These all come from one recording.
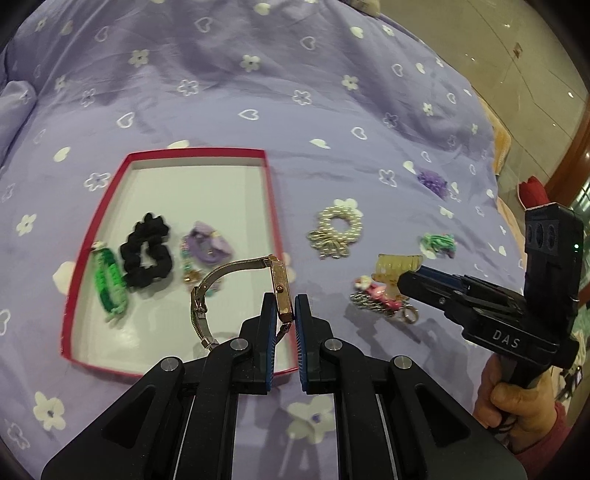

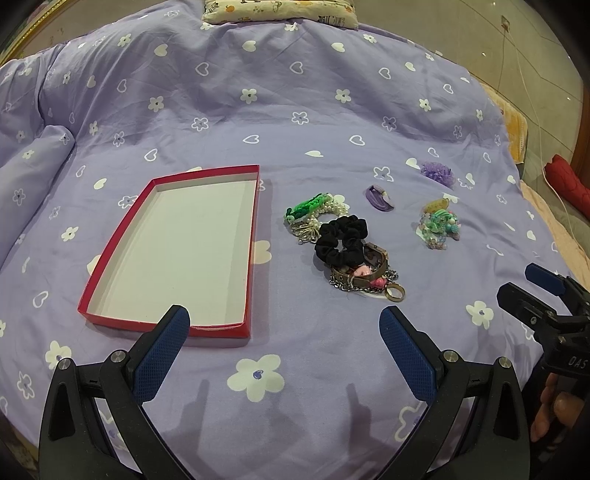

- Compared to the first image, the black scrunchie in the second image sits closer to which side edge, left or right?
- right
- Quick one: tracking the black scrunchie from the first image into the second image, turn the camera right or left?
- right
